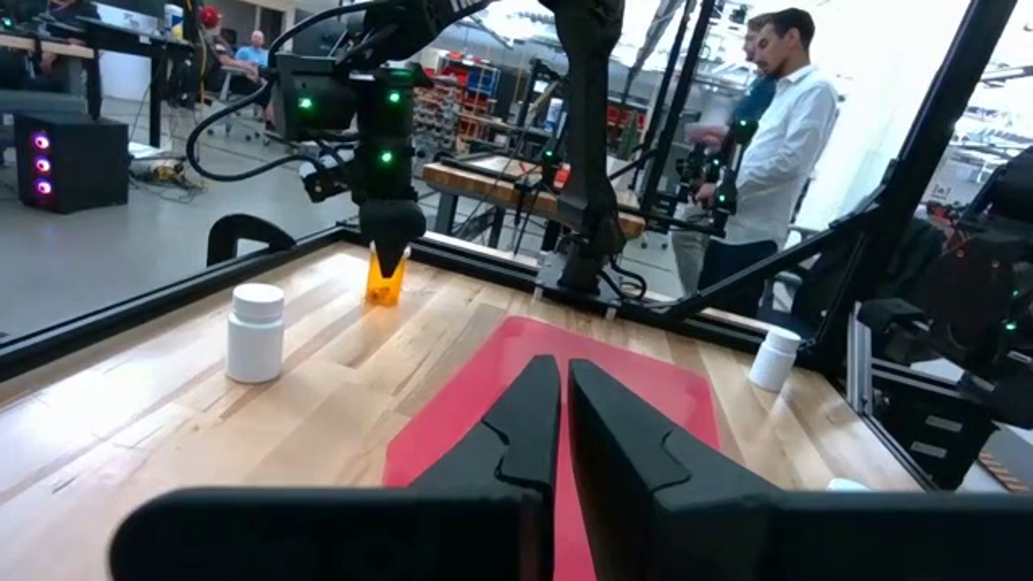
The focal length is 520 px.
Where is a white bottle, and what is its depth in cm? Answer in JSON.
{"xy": [255, 317], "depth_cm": 39.1}
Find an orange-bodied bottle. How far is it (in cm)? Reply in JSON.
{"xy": [381, 284], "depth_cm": 60.3}
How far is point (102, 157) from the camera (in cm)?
283.5
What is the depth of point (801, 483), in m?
0.451
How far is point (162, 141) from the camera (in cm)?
382.9
